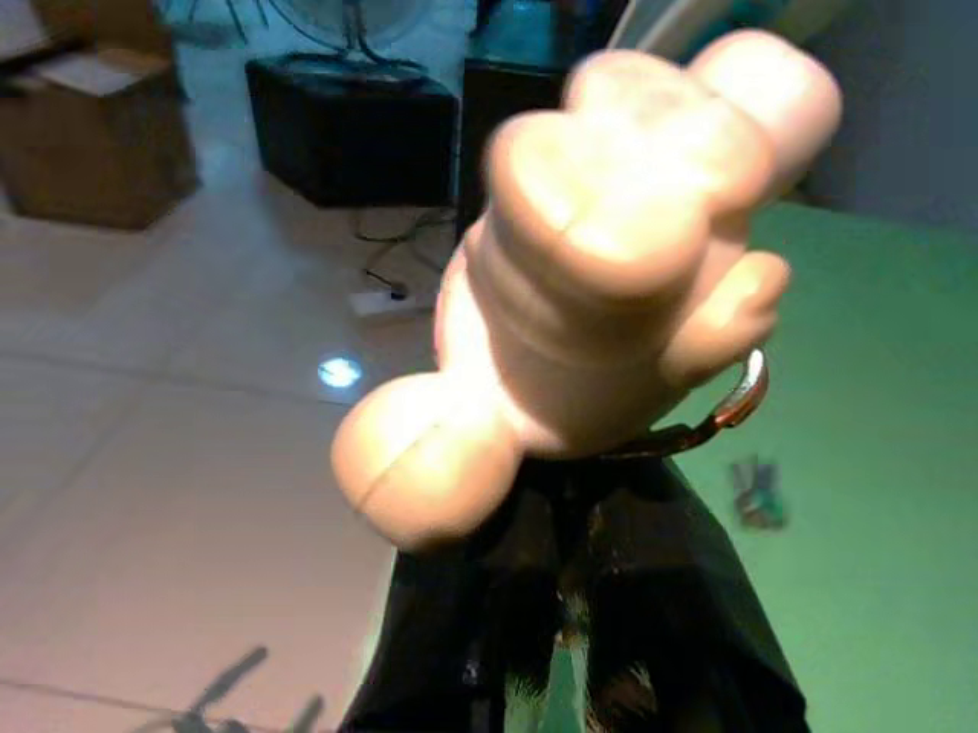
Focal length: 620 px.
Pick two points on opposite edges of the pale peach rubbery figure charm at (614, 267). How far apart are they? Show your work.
Physical size: about 6.0 cm
Edge pixels: (478, 525), (739, 33)
Size in pixels = sqrt((739 - 478)^2 + (525 - 33)^2) = 557 px
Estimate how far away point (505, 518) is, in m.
0.06
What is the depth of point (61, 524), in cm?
83.8
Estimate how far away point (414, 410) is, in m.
0.06
